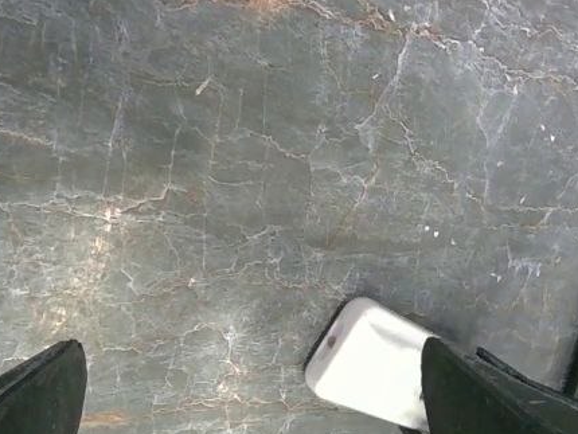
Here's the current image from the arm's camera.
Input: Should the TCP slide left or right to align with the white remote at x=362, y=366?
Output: right
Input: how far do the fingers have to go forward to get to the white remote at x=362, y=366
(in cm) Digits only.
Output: 5.7
